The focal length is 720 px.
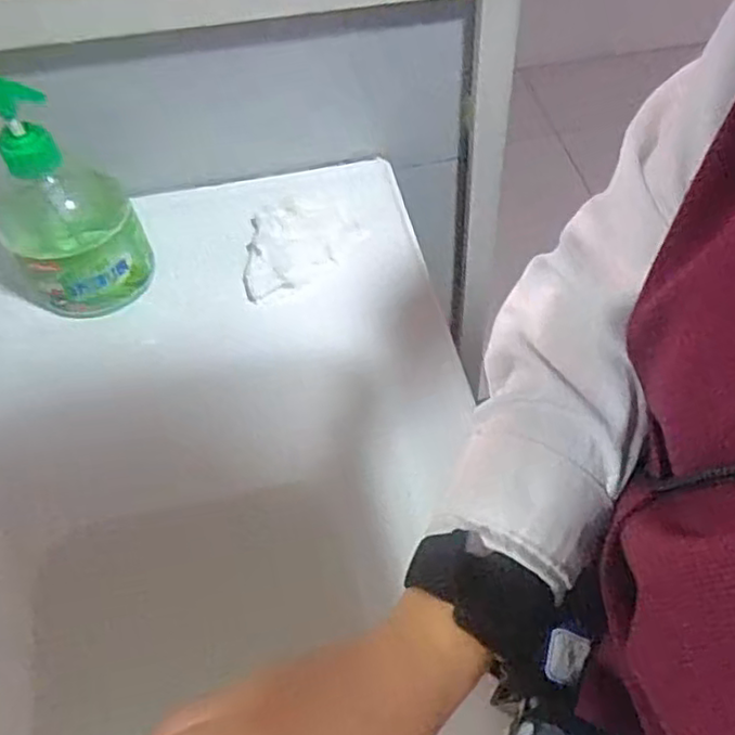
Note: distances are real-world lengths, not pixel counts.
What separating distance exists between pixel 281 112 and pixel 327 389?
0.737 feet

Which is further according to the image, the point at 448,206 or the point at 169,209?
the point at 448,206

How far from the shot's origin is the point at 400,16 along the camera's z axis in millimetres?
532

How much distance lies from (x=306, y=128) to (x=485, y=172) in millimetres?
172

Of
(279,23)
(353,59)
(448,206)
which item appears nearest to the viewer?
(279,23)

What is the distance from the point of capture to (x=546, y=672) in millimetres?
297

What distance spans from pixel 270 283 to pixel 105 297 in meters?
0.113

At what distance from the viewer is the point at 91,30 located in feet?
1.615

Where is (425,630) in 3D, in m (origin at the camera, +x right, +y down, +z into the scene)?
(0.025, 0.102, 0.278)

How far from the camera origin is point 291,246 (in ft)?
1.869

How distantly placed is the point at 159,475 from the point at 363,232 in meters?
0.244

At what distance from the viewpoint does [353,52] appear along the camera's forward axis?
557mm

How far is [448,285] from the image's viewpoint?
0.754m

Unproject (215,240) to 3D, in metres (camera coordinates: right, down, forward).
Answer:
(-0.114, -0.100, 0.597)

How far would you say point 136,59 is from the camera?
524 millimetres

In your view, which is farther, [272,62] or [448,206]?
[448,206]

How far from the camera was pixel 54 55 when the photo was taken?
507mm

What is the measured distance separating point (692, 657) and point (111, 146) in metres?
0.545

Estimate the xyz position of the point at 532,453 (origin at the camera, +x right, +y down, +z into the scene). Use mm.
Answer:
(72, 37, 299)

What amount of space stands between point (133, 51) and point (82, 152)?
0.101 m

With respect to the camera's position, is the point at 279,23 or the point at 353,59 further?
the point at 353,59

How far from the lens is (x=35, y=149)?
1.572 feet

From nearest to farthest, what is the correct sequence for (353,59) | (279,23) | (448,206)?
1. (279,23)
2. (353,59)
3. (448,206)
